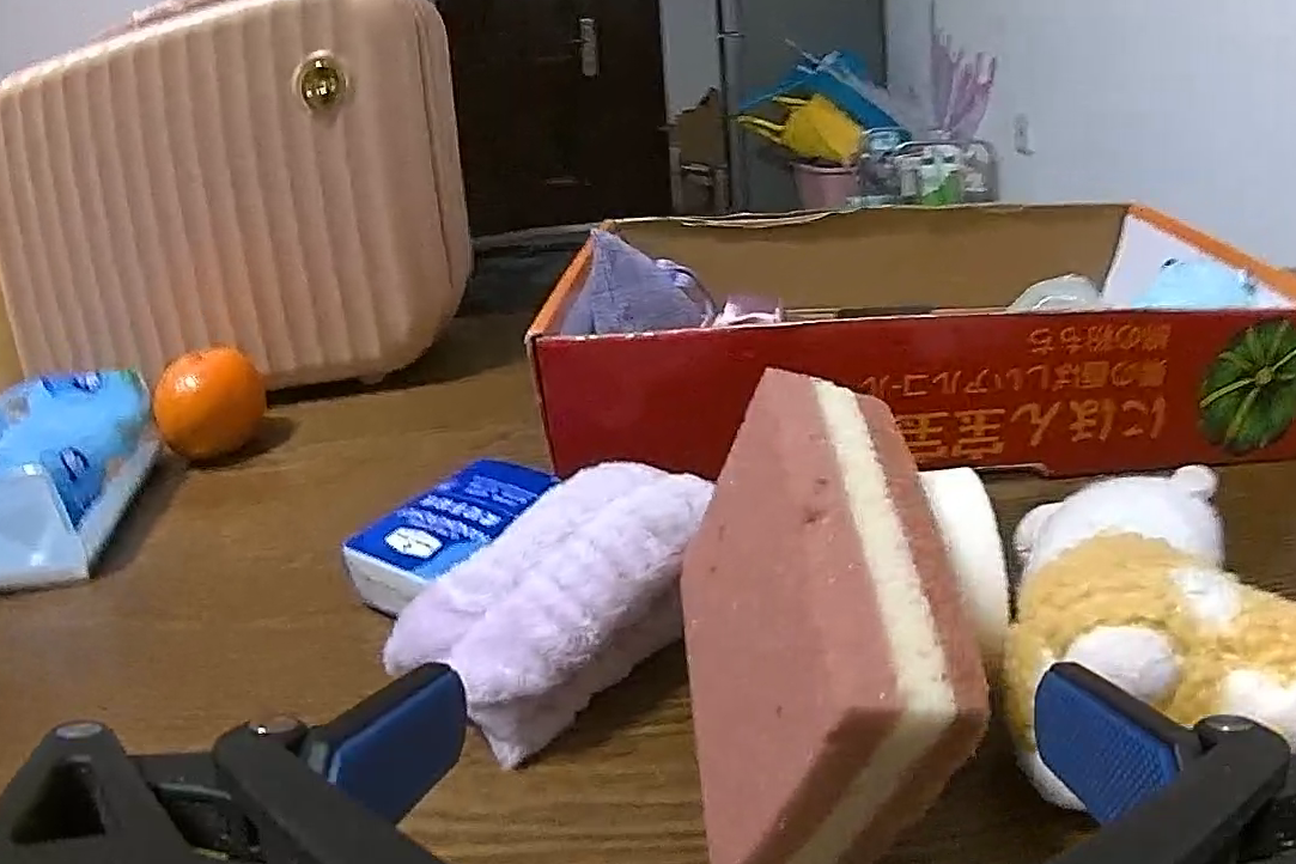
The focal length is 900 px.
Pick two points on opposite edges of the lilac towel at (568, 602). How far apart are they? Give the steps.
Actual size: about 5.2 cm
Edge pixels: (509, 529), (627, 674)
Size in the image = sqrt((627 - 509)^2 + (674 - 529)^2) = 187 px
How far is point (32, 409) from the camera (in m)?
0.327
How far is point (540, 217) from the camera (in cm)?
468.8
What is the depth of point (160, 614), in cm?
28.6
